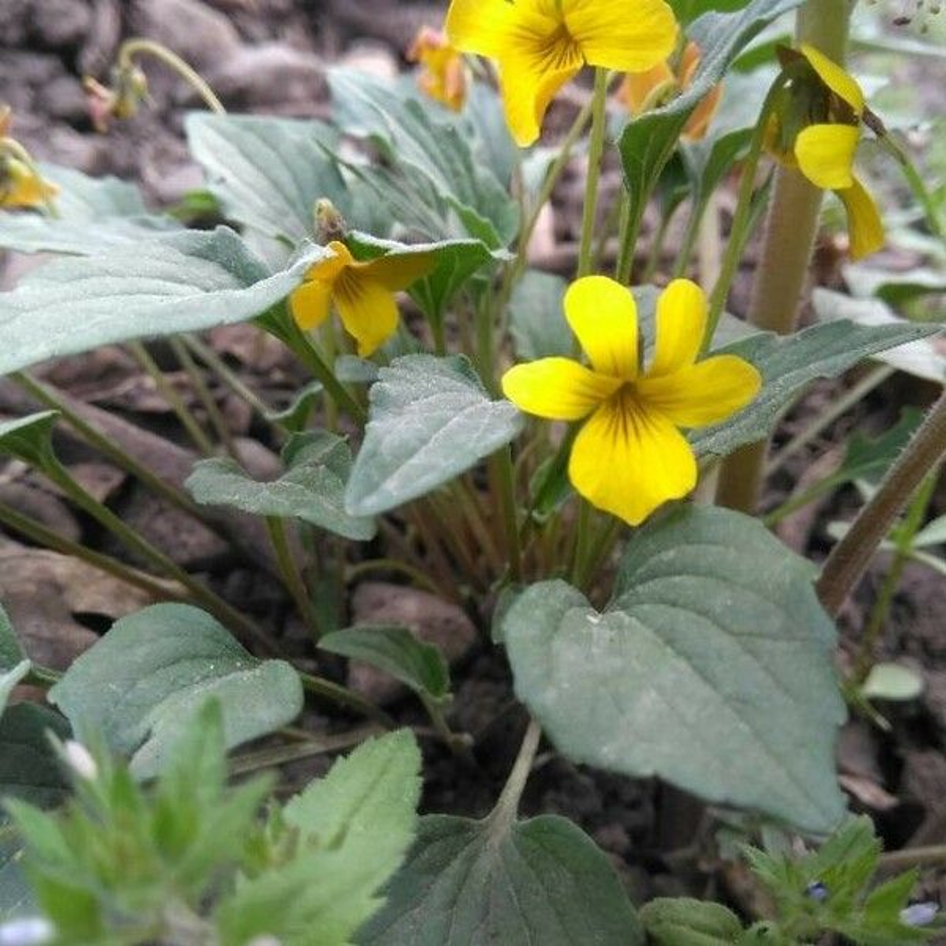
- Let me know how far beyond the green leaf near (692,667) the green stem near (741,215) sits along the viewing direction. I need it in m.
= 0.027
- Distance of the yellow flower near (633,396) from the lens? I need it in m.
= 0.127
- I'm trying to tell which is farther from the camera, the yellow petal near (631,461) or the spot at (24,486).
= spot at (24,486)
